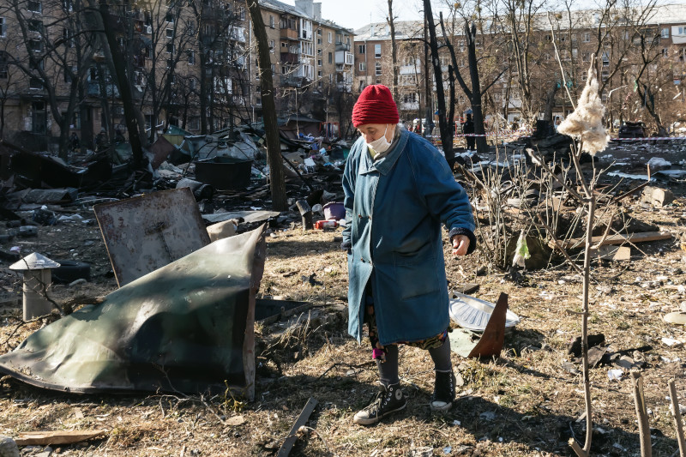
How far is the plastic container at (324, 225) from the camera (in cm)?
1005.1
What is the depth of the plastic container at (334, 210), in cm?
1060.2
